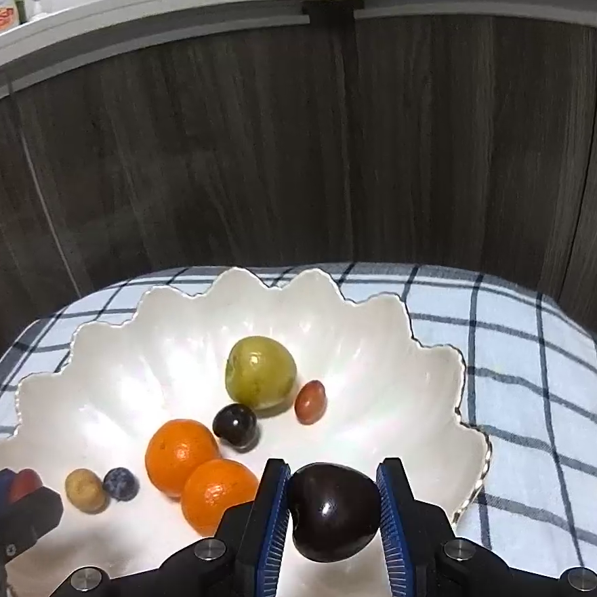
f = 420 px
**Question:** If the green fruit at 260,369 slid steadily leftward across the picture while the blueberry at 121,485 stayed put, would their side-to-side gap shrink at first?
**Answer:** yes

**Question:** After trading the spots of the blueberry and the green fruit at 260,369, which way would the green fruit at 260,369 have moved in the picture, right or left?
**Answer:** left

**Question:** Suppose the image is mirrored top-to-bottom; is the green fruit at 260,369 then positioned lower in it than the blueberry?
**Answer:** yes

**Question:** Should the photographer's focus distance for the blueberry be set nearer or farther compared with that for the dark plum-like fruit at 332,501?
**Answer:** farther

